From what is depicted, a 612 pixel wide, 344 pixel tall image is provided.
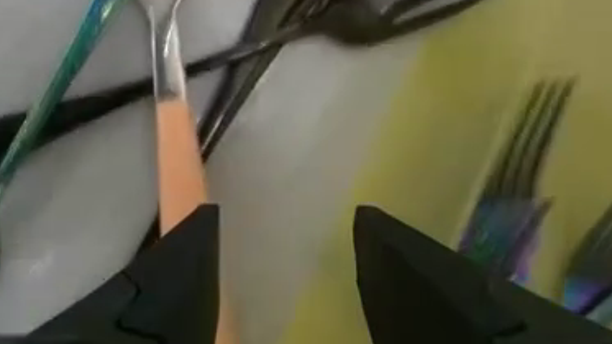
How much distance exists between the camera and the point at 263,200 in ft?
0.580

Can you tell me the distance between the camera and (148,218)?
16.5 centimetres

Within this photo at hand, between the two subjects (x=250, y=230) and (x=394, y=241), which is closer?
(x=394, y=241)

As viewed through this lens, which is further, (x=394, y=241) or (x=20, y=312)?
(x=20, y=312)

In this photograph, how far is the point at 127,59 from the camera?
15.5 cm

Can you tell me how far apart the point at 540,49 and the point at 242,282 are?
5.39 inches

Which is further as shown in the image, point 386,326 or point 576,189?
point 576,189

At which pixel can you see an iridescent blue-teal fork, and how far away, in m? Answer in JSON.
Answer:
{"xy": [64, 81], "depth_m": 0.148}

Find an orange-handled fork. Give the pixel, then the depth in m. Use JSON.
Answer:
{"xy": [179, 154], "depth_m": 0.157}

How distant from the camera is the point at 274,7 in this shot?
0.168 metres

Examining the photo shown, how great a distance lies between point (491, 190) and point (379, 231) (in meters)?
0.121

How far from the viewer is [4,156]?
0.146 metres

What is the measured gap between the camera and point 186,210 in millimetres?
157

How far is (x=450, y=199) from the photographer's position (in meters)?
0.196

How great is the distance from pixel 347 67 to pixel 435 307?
118 mm

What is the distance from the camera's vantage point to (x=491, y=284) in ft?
0.249

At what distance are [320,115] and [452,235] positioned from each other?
0.064 meters

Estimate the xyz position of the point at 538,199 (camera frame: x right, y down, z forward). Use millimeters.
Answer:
(86, 10, 211)

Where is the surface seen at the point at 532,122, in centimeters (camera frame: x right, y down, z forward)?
(8.3, -1.9, 20.6)
